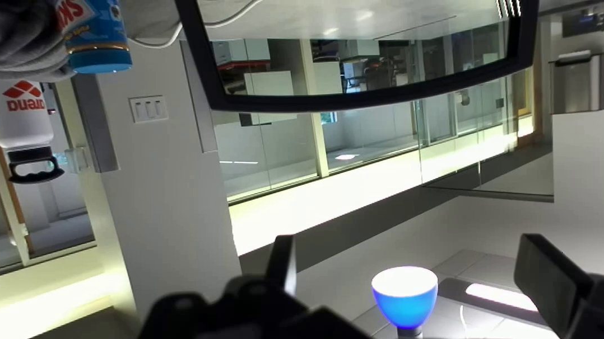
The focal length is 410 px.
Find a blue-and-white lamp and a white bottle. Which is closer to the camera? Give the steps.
Blue-and-white lamp: at (405, 300), depth: about 124.8 cm
White bottle: at (18, 118), depth: about 72.7 cm
Comparison: 72.7 < 124.8
Closer to the camera: white bottle
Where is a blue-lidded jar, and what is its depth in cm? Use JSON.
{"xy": [91, 41], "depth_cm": 50.1}
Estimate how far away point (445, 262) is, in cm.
365.7
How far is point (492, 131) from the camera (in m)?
4.551
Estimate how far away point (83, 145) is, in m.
1.809
